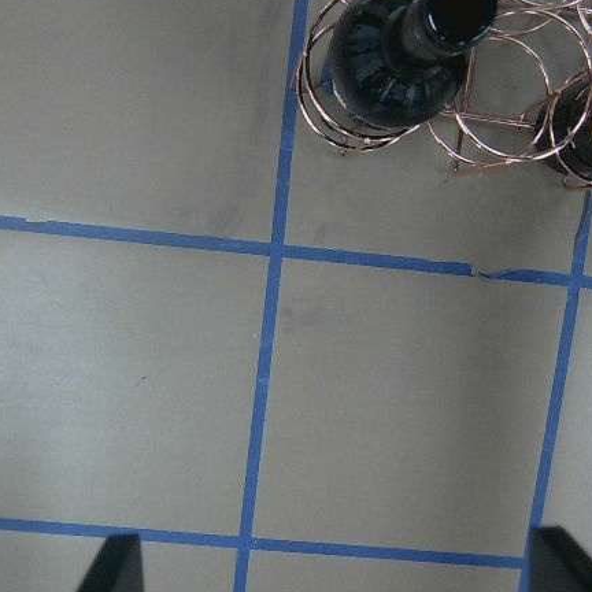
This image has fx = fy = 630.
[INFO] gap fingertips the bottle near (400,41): 20.5 centimeters
